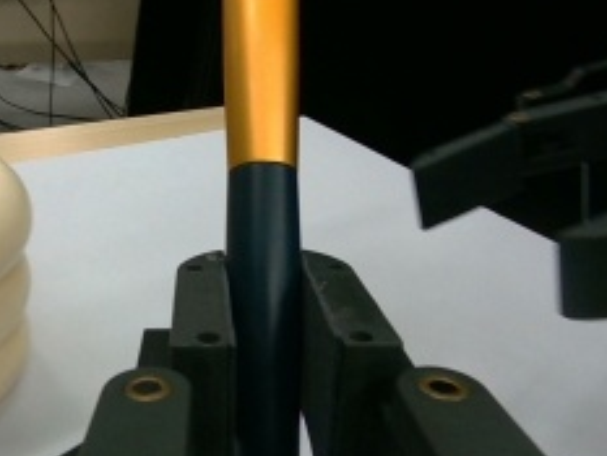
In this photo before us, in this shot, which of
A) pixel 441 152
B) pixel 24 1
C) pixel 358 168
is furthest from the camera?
pixel 24 1

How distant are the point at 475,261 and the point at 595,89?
0.868 feet

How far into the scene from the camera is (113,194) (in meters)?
0.416

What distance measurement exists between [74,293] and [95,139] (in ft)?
0.868

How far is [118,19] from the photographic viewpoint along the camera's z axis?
1.757 metres

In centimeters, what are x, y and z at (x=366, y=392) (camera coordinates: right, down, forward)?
(0.8, 2.1, 7.5)

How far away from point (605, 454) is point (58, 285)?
0.314 m

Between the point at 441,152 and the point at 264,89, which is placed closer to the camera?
the point at 264,89

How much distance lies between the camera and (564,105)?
0.686 feet

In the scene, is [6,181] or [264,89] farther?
[6,181]

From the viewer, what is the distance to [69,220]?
1.210ft

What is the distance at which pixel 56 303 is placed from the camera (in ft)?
0.966

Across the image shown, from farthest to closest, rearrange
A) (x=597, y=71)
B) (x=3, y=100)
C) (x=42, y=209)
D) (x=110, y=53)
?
1. (x=3, y=100)
2. (x=110, y=53)
3. (x=42, y=209)
4. (x=597, y=71)

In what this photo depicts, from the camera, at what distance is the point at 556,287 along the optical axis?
47.5 centimetres

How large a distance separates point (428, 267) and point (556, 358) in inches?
4.18

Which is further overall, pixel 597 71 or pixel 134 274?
pixel 134 274

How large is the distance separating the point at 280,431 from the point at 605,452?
303mm

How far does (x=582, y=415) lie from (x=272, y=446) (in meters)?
0.317

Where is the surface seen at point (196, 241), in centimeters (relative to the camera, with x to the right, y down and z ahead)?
(-7.6, 0.9, 39.3)

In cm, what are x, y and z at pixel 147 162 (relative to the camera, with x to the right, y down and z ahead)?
(-13.6, -5.7, 47.9)

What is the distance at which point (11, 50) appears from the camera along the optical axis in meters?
1.563

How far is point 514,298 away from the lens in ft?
1.458

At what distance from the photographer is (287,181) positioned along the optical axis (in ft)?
0.294
